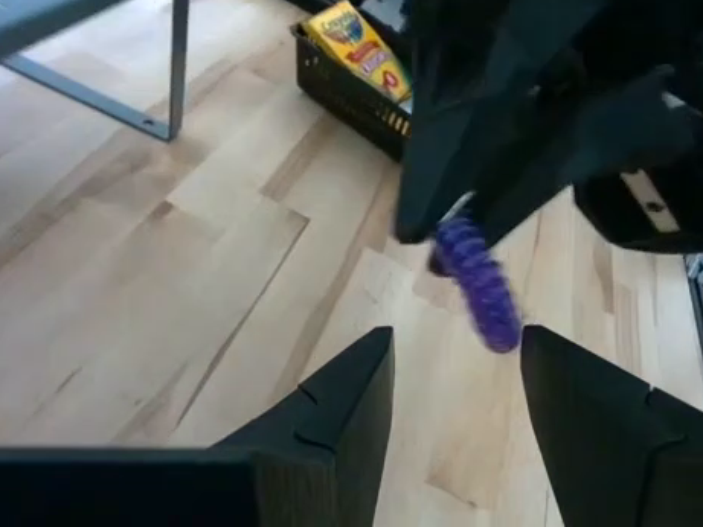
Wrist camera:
Question: Does the TCP fall short of the yellow-and-green crayon box @ <339, 29> after 15 cm along its heading? True or false?
Answer: True.

Question: To aim at the purple coil @ <467, 261>, where should the TCP go, across and up or down? Measure in centimeters. Reply in plain English.
Answer: The gripper is lined up with the purple coil @ <467, 261> once it moves 0.2 cm right and 1.3 cm up.

Question: find the forward offset of the black basket @ <336, 87> from the fingertips along the tool axis
Measure in centimeters. Reply in plain English.
Answer: Only counting the approach direction, the black basket @ <336, 87> is forward of the fingertip plane by 35.1 cm.

